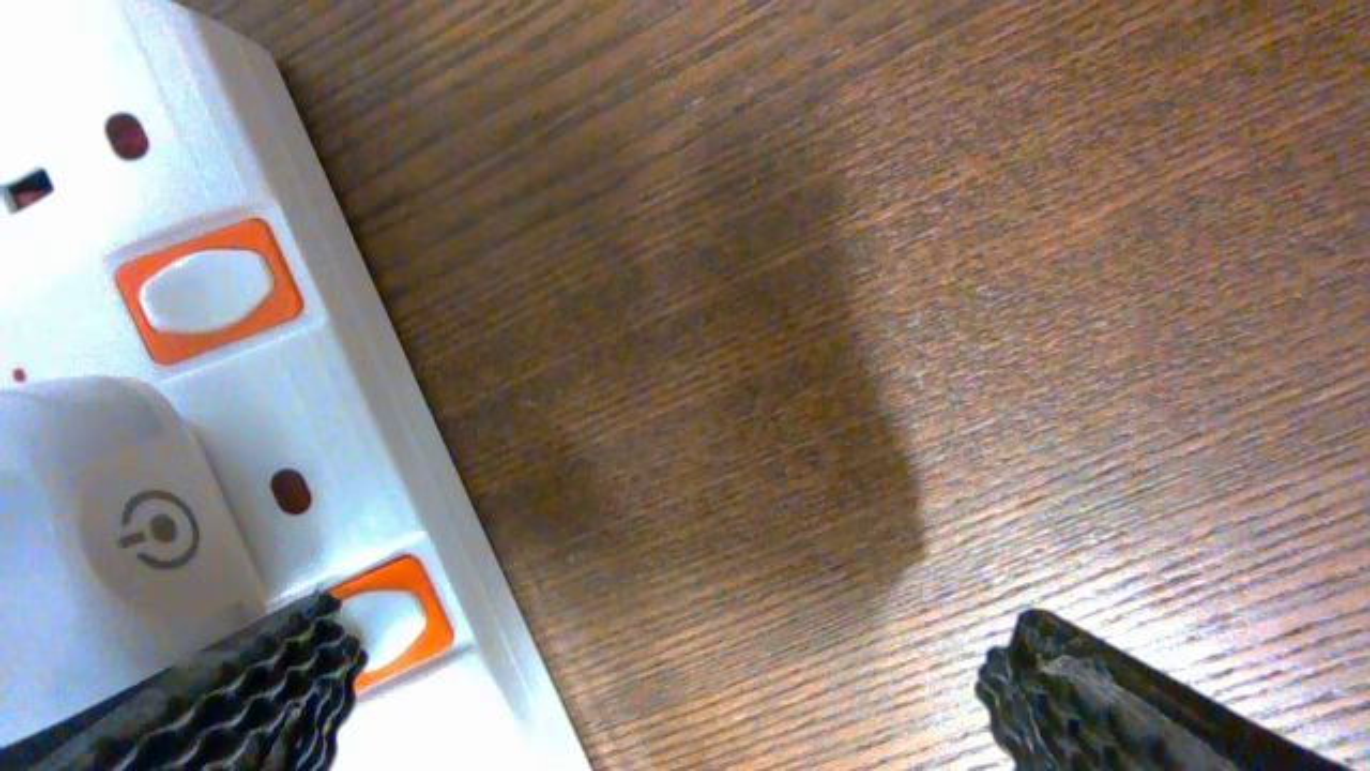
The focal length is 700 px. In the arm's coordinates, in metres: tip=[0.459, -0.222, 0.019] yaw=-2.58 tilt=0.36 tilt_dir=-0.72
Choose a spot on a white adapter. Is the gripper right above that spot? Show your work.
White adapter: pixel (108, 515)
Where the gripper would land: (694, 570)
Error right in the image ≈ -0.060 m
Error up in the image ≈ 0.021 m
Image right, in the arm's axes = (cos(yaw), sin(yaw)) = (cos(-2.58), sin(-2.58)) = (-0.846, -0.533)
Image up, in the arm's axes = (-sin(yaw), cos(yaw)) = (0.533, -0.846)
Move = error right * image right + error up * image up = -0.060 * (-0.846, -0.533) + 0.021 * (0.533, -0.846) = (0.062, 0.014) m
New position = tip + move = (0.459, -0.222) + (0.062, 0.014) = (0.521, -0.208) m
Length of the move = sqrt(0.062^2 + 0.014^2) = 0.064 m
Lined up (within 0.02 m)? 0.064 >= 0.02, so no
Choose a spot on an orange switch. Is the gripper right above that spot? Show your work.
Orange switch: pixel (397, 613)
Where the gripper would land: (694, 570)
Error right in the image ≈ -0.043 m
Error up in the image ≈ 0.000 m
Image right, in the arm's axes = (cos(yaw), sin(yaw)) = (cos(-2.58), sin(-2.58)) = (-0.846, -0.533)
Image up, in the arm's axes = (-sin(yaw), cos(yaw)) = (0.533, -0.846)
Move = error right * image right + error up * image up = -0.043 * (-0.846, -0.533) + 0.000 * (0.533, -0.846) = (0.036, 0.023) m
New position = tip + move = (0.459, -0.222) + (0.036, 0.023) = (0.495, -0.199) m
Length of the move = sqrt(0.036^2 + 0.023^2) = 0.043 m
Lined up (within 0.02 m)? 0.043 >= 0.02, so no
